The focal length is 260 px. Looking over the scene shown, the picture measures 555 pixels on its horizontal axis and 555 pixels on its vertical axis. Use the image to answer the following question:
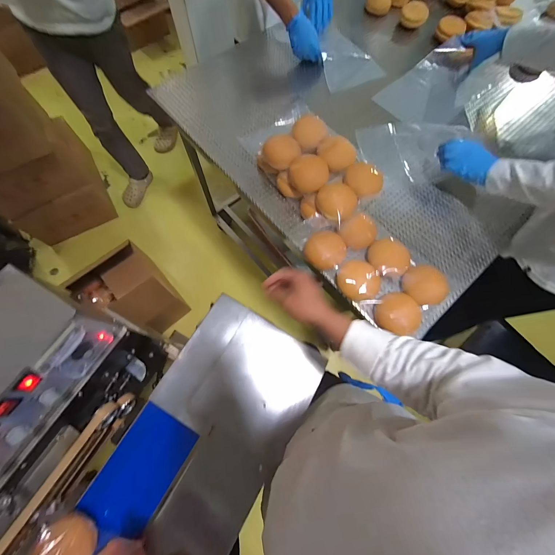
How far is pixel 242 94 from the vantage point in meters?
1.228

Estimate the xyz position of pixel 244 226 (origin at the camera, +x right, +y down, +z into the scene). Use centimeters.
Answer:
(-18.8, -28.9, 145.9)

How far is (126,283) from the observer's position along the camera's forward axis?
1.253 m

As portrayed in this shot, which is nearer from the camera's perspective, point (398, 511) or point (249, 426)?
point (398, 511)

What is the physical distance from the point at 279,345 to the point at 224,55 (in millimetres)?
1286

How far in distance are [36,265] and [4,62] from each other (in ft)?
3.108

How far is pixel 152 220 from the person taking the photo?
1667 millimetres

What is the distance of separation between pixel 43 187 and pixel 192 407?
144.9 cm

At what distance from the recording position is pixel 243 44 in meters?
1.089

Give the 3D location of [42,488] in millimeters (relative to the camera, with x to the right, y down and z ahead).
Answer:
(-395, 354, 433)

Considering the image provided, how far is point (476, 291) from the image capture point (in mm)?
1254

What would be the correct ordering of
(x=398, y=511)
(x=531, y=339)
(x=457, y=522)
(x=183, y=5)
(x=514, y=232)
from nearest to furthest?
(x=457, y=522)
(x=398, y=511)
(x=514, y=232)
(x=531, y=339)
(x=183, y=5)

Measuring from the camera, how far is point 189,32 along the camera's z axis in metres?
1.345

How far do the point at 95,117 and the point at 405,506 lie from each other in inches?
66.74

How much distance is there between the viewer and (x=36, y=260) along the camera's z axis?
4.868 feet

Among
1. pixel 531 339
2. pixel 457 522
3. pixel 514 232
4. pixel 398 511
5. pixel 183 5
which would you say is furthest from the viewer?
pixel 183 5

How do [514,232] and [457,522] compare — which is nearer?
[457,522]

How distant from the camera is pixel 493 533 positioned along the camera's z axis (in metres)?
0.145

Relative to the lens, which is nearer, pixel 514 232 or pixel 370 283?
pixel 370 283

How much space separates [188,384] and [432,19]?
1.458m

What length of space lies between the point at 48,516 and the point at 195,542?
27.3 cm

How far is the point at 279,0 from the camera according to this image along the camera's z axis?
0.741 m

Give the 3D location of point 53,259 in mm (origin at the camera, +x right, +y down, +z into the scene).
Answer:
(-1292, -106, 1487)
